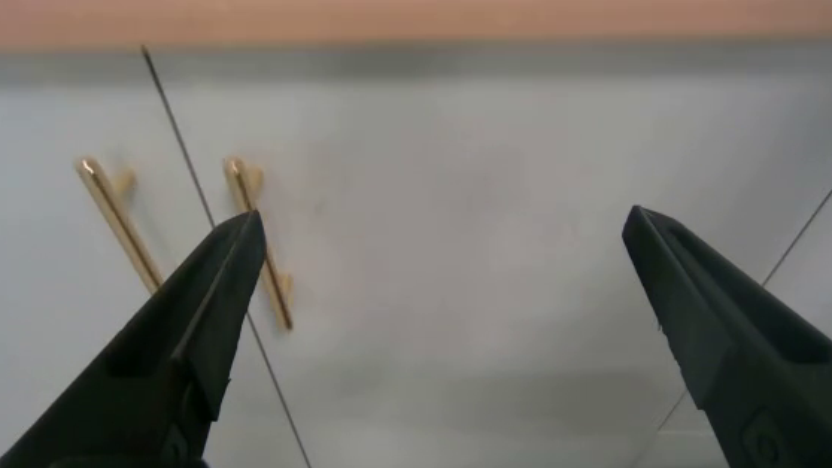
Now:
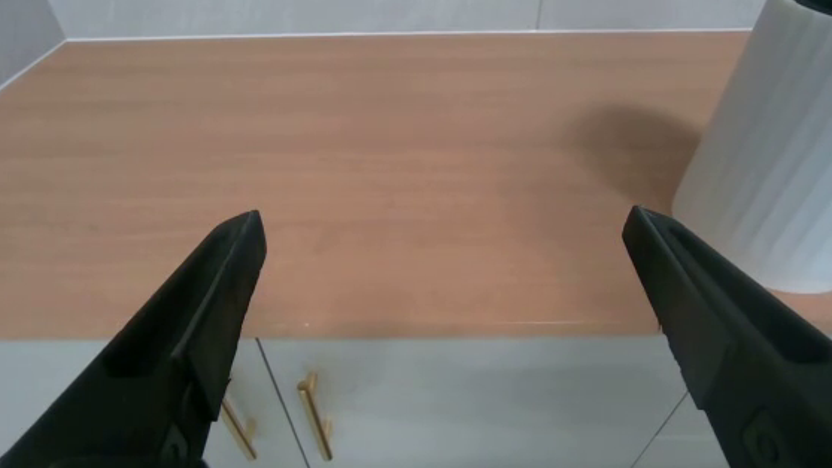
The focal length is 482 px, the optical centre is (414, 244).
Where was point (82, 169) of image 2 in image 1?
out of view
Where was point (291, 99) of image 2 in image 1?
out of view
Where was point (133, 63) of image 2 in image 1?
out of view
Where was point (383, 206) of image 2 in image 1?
out of view
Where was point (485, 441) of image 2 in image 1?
[514, 323]
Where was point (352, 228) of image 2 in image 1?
out of view
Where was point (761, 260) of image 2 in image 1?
out of view
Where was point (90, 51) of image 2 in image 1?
out of view
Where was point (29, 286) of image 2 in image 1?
out of view
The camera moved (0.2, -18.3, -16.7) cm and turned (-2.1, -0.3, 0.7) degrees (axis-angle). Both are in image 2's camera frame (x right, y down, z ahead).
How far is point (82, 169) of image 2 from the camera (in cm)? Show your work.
Same point in image 1: out of view, so can't triangulate
Depth ≈ 53.0 cm
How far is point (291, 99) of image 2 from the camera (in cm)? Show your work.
Same point in image 1: out of view, so can't triangulate
Depth ≈ 63.8 cm
